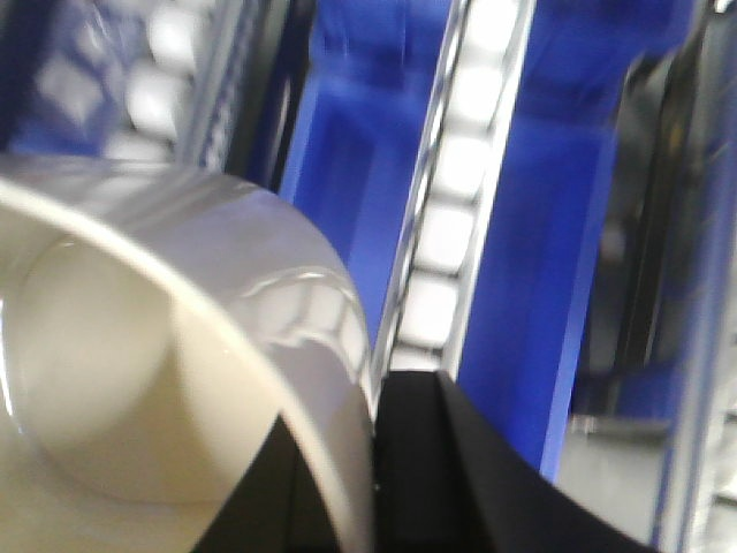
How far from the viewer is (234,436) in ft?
0.502

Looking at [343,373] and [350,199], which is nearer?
[343,373]

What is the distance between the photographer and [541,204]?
79.7cm

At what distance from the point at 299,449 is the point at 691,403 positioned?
0.942 ft

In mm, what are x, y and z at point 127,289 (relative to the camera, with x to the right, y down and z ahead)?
(-67, 9, 158)

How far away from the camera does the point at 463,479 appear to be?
7.9cm

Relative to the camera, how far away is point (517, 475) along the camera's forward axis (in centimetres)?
8.0

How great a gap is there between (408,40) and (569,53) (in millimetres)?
177

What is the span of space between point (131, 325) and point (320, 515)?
10.6cm

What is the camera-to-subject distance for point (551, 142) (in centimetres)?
68.9

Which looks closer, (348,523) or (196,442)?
(348,523)

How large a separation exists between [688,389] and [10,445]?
310mm

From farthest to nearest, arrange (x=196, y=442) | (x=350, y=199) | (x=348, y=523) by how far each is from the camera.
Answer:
(x=350, y=199) > (x=196, y=442) > (x=348, y=523)

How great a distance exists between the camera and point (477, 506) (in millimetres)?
71

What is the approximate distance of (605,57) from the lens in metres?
0.603

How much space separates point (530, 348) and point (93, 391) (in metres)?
0.653

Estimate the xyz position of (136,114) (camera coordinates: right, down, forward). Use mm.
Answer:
(-124, -76, 306)

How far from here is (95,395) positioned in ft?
0.530

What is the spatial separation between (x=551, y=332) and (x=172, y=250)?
65.3 cm

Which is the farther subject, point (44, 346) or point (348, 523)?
point (44, 346)

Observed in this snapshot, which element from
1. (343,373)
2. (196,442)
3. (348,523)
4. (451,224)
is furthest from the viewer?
(451,224)

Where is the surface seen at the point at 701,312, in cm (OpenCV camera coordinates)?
(18.1, 3.0, 31.0)

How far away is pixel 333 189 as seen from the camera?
81.5 centimetres
